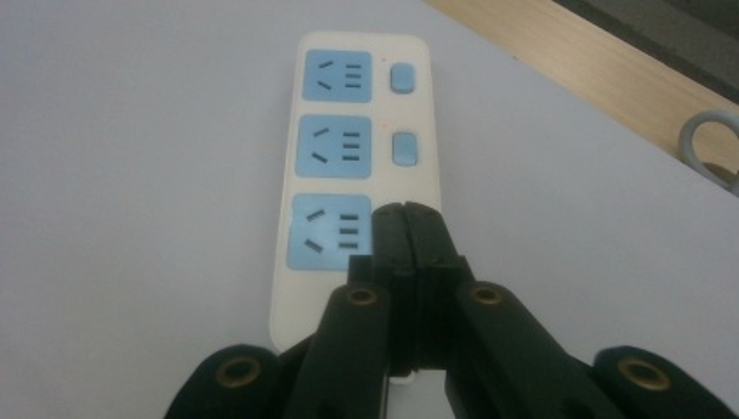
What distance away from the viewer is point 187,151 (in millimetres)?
206

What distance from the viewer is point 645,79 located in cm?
28.0

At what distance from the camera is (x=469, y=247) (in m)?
0.194

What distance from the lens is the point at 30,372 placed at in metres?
0.160

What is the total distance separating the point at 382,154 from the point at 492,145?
0.078 m

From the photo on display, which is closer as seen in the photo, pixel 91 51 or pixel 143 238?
pixel 143 238

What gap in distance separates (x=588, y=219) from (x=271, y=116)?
0.186 metres

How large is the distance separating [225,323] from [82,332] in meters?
0.062

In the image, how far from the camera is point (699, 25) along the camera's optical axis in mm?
1219

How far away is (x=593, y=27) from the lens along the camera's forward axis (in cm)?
30.0

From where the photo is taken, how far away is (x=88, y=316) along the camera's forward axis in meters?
0.170

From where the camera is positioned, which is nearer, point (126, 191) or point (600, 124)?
point (126, 191)

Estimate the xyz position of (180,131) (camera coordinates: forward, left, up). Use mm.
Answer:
(211, 105, 43)

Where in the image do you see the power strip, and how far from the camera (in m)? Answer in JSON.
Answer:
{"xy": [352, 149], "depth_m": 0.178}

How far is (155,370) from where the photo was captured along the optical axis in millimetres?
163

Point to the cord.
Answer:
(710, 149)

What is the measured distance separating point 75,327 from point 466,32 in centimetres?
27.5

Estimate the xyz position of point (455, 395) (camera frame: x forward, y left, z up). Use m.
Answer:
(0.074, -0.017, -0.036)

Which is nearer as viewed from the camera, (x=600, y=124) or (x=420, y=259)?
(x=420, y=259)
